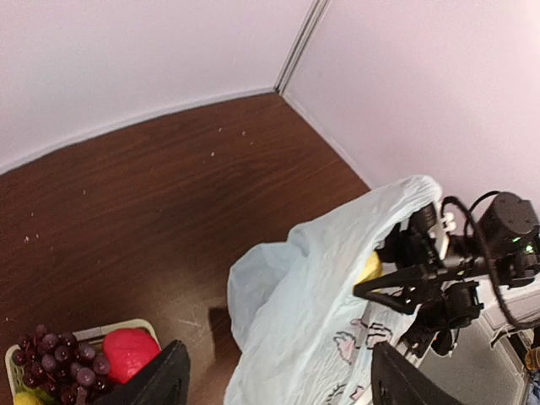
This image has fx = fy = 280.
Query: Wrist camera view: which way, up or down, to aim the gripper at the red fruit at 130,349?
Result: down
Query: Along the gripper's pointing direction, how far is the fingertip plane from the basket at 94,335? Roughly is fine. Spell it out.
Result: twelve centimetres
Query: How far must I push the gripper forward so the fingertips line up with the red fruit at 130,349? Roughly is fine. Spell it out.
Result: ten centimetres
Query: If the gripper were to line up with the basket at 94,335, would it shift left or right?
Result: left
